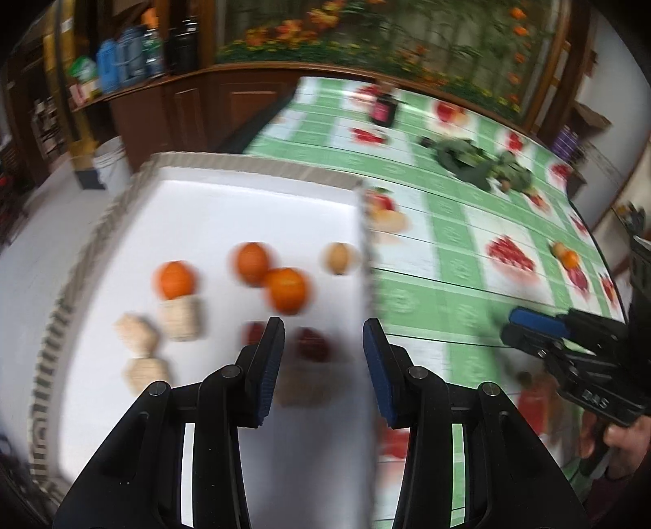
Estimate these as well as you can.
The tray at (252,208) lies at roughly 22.8 centimetres from the camera.
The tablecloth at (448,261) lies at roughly 23.2 centimetres from the camera.
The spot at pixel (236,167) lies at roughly 22.5 centimetres from the camera.
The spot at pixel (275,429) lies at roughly 12.7 centimetres from the camera.
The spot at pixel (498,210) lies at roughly 30.7 centimetres from the camera.
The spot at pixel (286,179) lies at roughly 23.4 centimetres from the camera.
